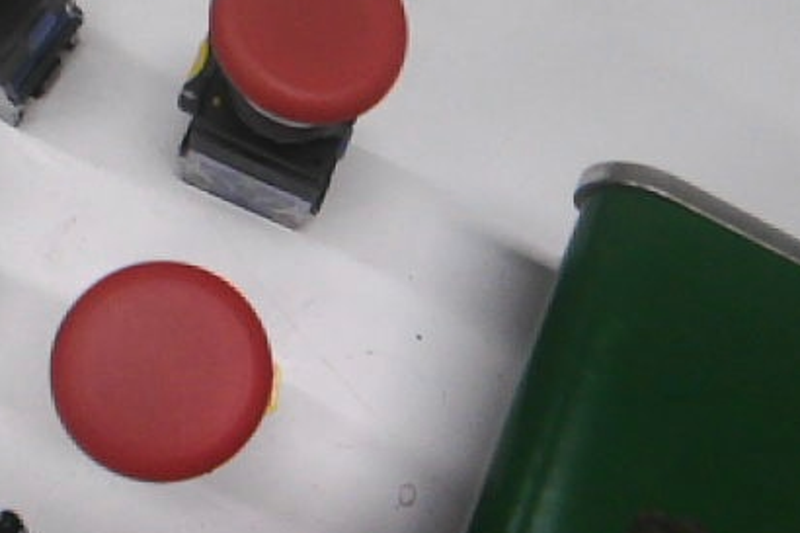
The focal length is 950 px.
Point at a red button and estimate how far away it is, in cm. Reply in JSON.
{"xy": [162, 362], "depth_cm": 16.5}
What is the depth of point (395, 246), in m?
0.258
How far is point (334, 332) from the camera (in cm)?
25.0
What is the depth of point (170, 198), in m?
0.247
